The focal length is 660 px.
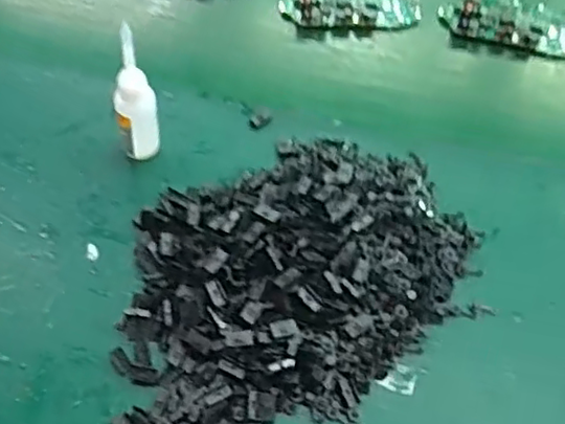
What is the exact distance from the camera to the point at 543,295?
0.39 metres

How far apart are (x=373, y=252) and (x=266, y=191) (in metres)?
0.07

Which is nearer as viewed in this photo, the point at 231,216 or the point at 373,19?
the point at 231,216

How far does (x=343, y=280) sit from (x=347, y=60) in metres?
0.18

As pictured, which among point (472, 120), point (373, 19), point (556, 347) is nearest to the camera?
point (556, 347)

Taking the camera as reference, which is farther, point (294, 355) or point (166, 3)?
point (166, 3)

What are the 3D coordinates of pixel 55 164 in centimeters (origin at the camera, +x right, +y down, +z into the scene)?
(-14.5, -3.0, 40.8)

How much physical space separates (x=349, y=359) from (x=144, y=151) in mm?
175

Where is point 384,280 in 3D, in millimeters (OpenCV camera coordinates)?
(53, 37, 370)

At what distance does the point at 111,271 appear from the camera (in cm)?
37.0

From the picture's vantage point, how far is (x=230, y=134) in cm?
42.8

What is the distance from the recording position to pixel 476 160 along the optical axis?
0.43 metres

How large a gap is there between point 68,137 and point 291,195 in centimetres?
15.2

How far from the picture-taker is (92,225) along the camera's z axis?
38.5 cm

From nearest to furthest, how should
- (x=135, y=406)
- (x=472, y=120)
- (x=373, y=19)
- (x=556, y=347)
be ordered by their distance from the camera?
1. (x=135, y=406)
2. (x=556, y=347)
3. (x=472, y=120)
4. (x=373, y=19)

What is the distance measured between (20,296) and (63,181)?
0.265 ft

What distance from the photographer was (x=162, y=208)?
1.272 ft

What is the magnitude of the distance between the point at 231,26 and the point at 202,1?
41 mm

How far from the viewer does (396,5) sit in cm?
50.5

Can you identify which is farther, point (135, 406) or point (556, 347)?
point (556, 347)

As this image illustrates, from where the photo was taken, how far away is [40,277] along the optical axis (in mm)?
365

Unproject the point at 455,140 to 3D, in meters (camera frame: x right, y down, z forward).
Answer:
(0.106, -0.044, 0.439)

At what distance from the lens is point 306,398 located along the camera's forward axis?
33.9 centimetres
